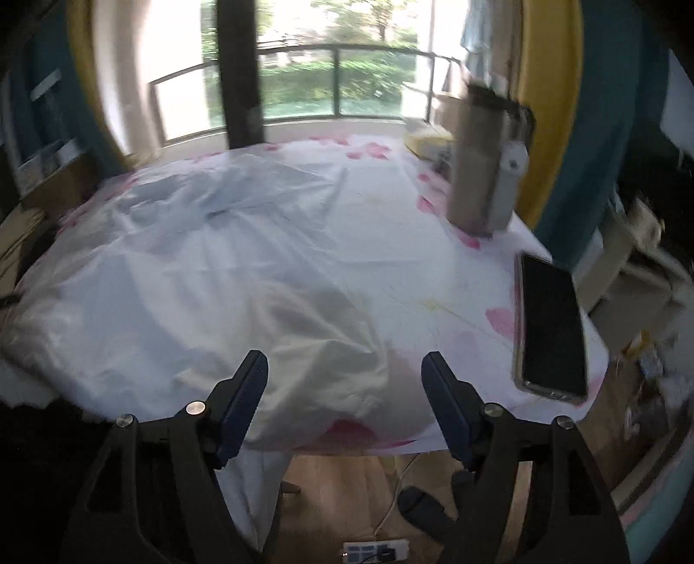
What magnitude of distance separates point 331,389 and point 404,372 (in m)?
0.05

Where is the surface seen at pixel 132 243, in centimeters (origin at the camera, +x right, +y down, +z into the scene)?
(-29.1, -6.2, 27.6)

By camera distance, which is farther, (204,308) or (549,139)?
(549,139)

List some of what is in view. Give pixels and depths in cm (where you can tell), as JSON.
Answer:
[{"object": "phone", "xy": [551, 330], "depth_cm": 16.9}, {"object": "power strip", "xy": [373, 550]}, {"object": "metal flask", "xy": [482, 161], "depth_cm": 20.7}]

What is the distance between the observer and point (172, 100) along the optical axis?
136.8 cm

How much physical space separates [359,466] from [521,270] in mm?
718

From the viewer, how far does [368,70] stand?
56.83 inches

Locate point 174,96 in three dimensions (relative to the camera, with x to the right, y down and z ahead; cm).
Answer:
(-133.2, -149.9, 134.3)

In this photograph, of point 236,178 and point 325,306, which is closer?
point 325,306

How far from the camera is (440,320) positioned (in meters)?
0.19

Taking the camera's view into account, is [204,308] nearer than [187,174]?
Yes

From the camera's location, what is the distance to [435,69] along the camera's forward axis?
1.43 metres

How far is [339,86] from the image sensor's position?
1532 mm

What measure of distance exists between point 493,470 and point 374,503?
30.80 inches

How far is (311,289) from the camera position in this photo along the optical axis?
21.2 cm

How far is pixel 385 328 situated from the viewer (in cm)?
18.8

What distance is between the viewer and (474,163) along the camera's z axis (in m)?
0.21

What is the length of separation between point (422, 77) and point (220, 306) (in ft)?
7.16
